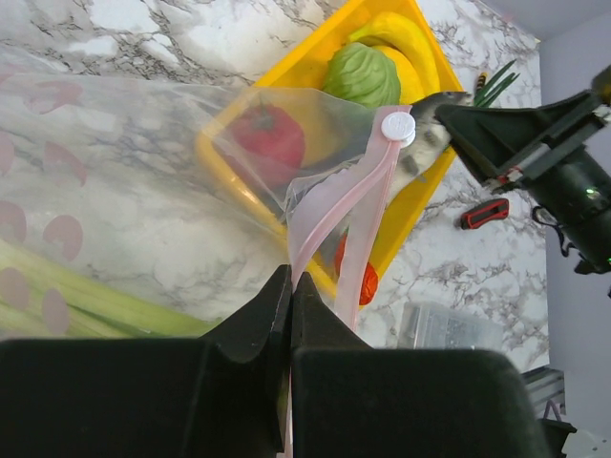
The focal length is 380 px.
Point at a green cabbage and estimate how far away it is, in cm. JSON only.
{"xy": [361, 75], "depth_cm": 39.5}
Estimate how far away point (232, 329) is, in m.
0.086
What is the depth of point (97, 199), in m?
0.324
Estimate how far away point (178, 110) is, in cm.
36.7
